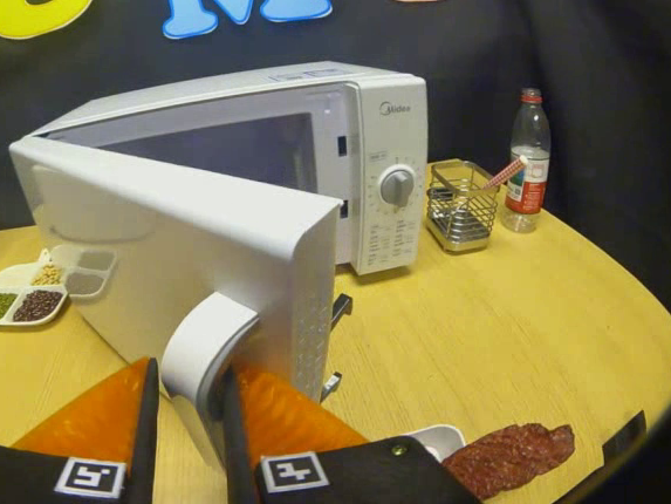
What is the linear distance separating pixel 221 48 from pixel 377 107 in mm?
474

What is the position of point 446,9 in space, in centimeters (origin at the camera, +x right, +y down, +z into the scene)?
(30.0, -54.2, 63.8)

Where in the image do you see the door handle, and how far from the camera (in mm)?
(204, 347), 116 mm

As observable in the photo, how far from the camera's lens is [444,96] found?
28.57 inches

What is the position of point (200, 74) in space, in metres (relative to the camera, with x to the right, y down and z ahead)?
(-0.237, -0.395, 0.634)

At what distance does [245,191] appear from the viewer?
0.130 m

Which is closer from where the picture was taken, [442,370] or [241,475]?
[241,475]

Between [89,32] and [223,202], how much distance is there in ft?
2.397

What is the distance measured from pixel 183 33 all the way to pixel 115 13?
0.491ft

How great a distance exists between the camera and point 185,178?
0.464ft

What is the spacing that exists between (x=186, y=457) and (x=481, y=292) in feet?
1.188

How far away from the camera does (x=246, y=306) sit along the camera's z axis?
0.417 ft

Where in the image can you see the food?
[508,456]

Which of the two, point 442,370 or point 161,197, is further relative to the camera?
point 442,370

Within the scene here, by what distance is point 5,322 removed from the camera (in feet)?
1.107

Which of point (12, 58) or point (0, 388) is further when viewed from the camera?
point (12, 58)

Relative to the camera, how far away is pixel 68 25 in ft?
1.586

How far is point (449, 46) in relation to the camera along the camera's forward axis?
676 mm

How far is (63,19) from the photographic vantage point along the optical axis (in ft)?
1.552
